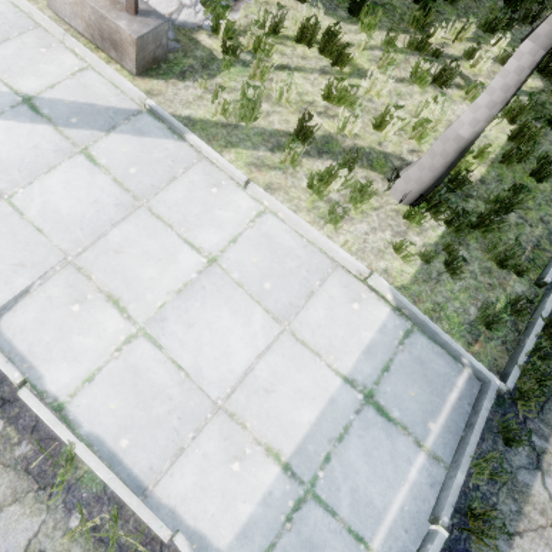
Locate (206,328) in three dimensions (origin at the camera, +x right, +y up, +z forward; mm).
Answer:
(-692, -489, 4400)

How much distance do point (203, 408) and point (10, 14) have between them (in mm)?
5645

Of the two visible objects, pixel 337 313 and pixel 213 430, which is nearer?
pixel 213 430

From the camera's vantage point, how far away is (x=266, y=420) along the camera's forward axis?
425 cm

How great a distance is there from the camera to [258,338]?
453cm

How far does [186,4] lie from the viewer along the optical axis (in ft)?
20.2

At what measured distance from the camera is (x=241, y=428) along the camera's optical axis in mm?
4163

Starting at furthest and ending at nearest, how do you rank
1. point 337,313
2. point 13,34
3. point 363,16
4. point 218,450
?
point 363,16 > point 13,34 > point 337,313 > point 218,450

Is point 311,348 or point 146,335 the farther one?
point 311,348

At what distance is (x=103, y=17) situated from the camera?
5.11m

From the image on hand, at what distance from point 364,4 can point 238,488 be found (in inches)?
277

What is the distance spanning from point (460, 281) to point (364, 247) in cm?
114

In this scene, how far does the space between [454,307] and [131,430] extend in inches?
142

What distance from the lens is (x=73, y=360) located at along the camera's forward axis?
13.0 ft

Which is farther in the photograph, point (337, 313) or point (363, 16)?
point (363, 16)

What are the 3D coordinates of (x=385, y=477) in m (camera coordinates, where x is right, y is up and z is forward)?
(0.92, -1.73, 4.37)

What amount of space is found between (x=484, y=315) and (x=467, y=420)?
1.12 meters

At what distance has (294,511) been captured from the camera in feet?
13.2

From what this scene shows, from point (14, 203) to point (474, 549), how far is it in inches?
207

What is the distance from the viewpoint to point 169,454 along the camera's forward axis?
3.90 m

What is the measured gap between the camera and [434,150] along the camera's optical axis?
5064mm

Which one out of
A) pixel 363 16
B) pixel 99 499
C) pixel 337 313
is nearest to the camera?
pixel 99 499

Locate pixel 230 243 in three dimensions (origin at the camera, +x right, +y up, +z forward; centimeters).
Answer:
(-51, 37, 490)
